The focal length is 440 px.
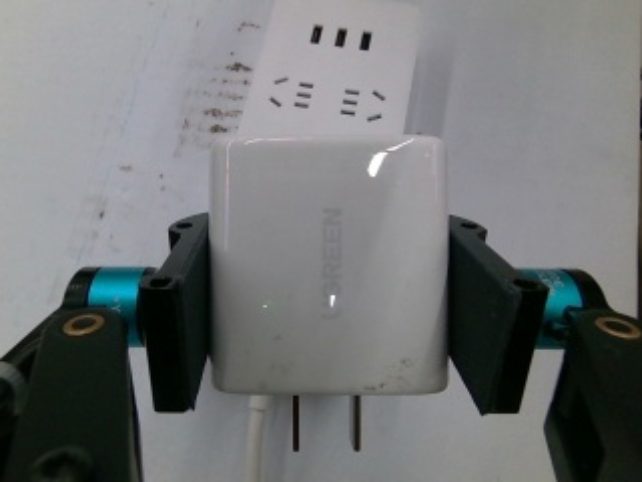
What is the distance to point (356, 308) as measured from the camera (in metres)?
0.092

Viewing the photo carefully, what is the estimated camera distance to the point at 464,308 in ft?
0.296

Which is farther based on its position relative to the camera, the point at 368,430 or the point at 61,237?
the point at 61,237

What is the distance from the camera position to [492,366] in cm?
8.0

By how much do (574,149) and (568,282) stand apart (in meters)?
0.204

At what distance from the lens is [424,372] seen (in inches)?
3.65

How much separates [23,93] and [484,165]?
0.294 metres

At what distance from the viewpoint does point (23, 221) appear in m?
0.241

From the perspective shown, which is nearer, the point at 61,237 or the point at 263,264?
the point at 263,264

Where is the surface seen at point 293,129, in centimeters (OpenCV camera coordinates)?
(-1.5, -5.8, 22.8)

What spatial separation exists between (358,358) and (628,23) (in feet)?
1.015

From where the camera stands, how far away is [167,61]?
0.901ft

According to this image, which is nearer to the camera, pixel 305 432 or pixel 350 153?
pixel 350 153

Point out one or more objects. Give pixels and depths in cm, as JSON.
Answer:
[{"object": "charger", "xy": [328, 266], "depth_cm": 9.1}]

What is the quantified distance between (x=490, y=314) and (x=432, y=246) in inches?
0.75

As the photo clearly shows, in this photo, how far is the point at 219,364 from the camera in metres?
0.091

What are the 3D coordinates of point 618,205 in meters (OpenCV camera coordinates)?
(0.159, -0.019, 0.248)

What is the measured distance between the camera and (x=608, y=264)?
238 millimetres
